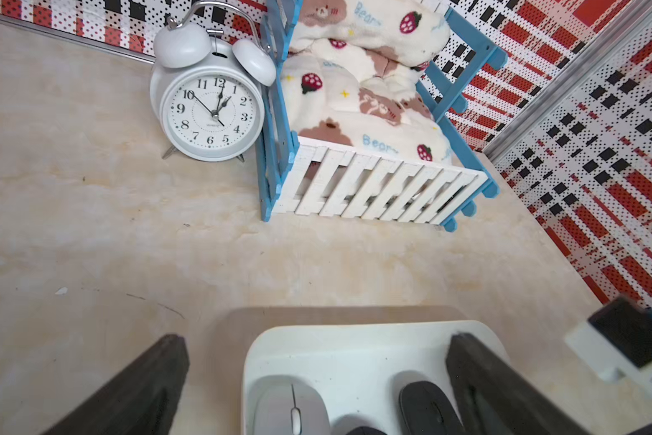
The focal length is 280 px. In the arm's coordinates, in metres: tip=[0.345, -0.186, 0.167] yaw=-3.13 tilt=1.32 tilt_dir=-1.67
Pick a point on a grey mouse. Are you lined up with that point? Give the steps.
Grey mouse: pixel (291, 420)
Going straight down, the gripper lands at: (220, 433)
Error right in the picture ≈ 0.042 m
Error up in the picture ≈ 0.007 m
Picture right, in the arm's axes = (cos(yaw), sin(yaw)) = (cos(-3.13), sin(-3.13)) = (-1.000, -0.012)
Picture up, in the arm's axes = (-sin(yaw), cos(yaw)) = (0.012, -1.000)
Move = error right × picture right + error up × picture up = 0.042 × (-1.000, -0.012) + 0.007 × (0.012, -1.000) = (-0.042, -0.008) m
Target = tip + move = (0.345, -0.186) + (-0.042, -0.008) = (0.303, -0.194) m
Length of the move = √((-0.042)² + (-0.008)²) = 0.043 m
Lined up (within 0.02 m)? 0.043 ≥ 0.02, so no
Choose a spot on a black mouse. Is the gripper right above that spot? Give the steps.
Black mouse: pixel (431, 420)
Going straight down, the gripper lands at: (220, 433)
Error right in the picture ≈ 0.161 m
Error up in the picture ≈ 0.013 m
Picture right, in the arm's axes = (cos(yaw), sin(yaw)) = (cos(-3.13), sin(-3.13)) = (-1.000, -0.012)
Picture up, in the arm's axes = (-sin(yaw), cos(yaw)) = (0.012, -1.000)
Move = error right × picture right + error up × picture up = 0.161 × (-1.000, -0.012) + 0.013 × (0.012, -1.000) = (-0.161, -0.015) m
Target = tip + move = (0.345, -0.186) + (-0.161, -0.015) = (0.184, -0.201) m
Length of the move = √((-0.161)² + (-0.015)²) = 0.162 m
Lined up (within 0.02 m)? 0.162 ≥ 0.02, so no
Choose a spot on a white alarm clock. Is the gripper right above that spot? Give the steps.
White alarm clock: pixel (208, 75)
Going straight down, the gripper lands at: (220, 433)
Error right in the picture ≈ -0.089 m
Error up in the picture ≈ 0.231 m
Picture right, in the arm's axes = (cos(yaw), sin(yaw)) = (cos(-3.13), sin(-3.13)) = (-1.000, -0.012)
Picture up, in the arm's axes = (-sin(yaw), cos(yaw)) = (0.012, -1.000)
Move = error right × picture right + error up × picture up = -0.089 × (-1.000, -0.012) + 0.231 × (0.012, -1.000) = (0.092, -0.230) m
Target = tip + move = (0.345, -0.186) + (0.092, -0.230) = (0.437, -0.416) m
Length of the move = √(0.092² + (-0.230)²) = 0.248 m
Lined up (within 0.02 m)? 0.248 ≥ 0.02, so no
